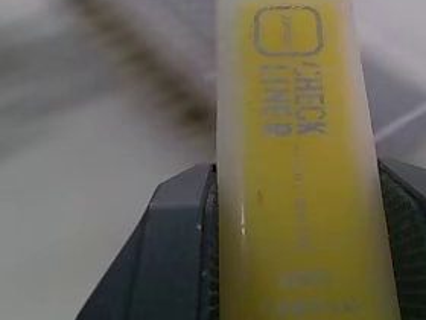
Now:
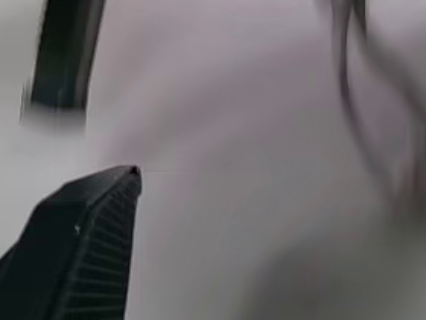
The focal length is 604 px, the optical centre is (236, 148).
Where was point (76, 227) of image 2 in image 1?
on the gripper
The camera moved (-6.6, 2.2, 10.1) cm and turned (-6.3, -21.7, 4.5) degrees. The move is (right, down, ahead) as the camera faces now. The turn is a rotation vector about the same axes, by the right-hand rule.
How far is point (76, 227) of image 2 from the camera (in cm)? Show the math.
In image 1: it moves with the camera, so can't triangulate
Depth by eye ≈ 7.1 cm
